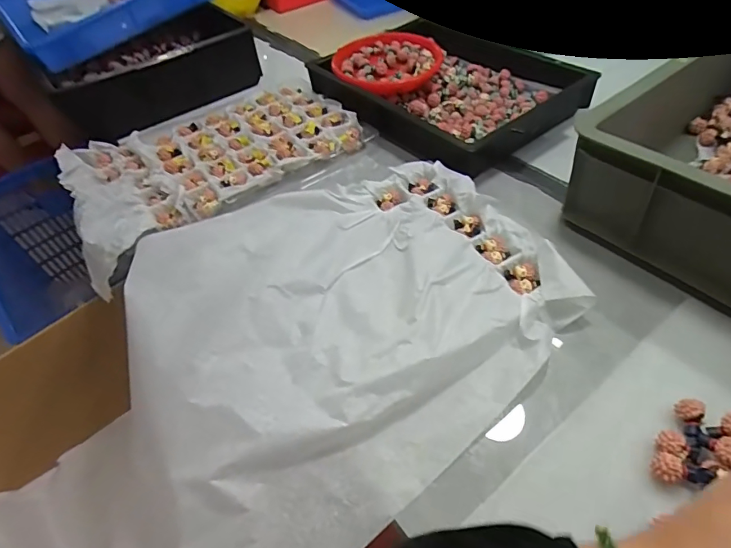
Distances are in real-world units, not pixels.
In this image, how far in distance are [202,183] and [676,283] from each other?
0.599m

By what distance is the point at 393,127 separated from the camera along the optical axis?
66.3 cm

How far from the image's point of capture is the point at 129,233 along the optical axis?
0.552 metres

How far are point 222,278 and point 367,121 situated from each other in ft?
1.175

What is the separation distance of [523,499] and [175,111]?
31.77 inches

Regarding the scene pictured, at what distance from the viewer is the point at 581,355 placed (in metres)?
0.401

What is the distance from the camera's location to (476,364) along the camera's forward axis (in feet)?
1.311

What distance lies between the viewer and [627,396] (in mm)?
368

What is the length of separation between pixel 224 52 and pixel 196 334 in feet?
1.927

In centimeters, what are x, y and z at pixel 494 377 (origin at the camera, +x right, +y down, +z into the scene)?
(11.5, 9.2, 39.0)

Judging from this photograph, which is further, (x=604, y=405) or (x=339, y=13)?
(x=339, y=13)

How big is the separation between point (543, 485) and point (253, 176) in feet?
1.657

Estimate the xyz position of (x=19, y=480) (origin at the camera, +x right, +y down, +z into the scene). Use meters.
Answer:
(-0.488, 0.292, 0.656)

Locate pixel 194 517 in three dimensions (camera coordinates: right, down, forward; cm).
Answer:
(-12.3, 17.7, 32.9)

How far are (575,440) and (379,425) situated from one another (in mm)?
159

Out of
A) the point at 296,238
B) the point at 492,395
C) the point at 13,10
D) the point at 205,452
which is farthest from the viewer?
the point at 13,10

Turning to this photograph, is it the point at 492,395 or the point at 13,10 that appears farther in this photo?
the point at 13,10

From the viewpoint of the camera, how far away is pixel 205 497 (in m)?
0.331

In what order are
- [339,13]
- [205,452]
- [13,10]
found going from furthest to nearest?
[339,13] → [13,10] → [205,452]

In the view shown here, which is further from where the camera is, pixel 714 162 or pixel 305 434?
pixel 714 162

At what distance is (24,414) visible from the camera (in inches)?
23.33

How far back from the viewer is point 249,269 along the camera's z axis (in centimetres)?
47.3

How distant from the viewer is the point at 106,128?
80.1 centimetres
